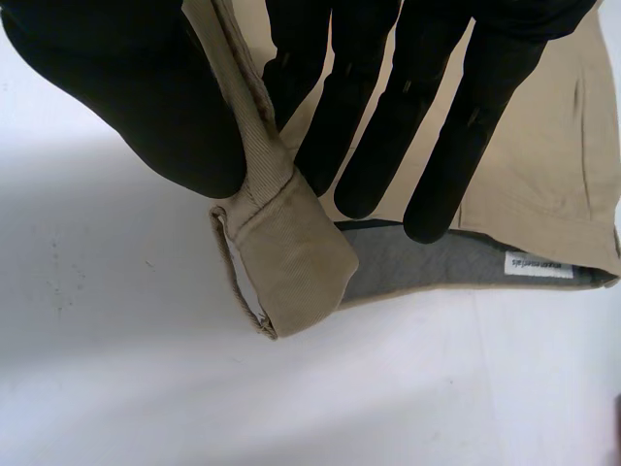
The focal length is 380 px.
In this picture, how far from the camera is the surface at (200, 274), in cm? 25.2 centimetres
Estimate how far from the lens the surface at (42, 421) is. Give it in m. 0.226 metres
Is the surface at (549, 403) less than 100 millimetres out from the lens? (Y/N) N
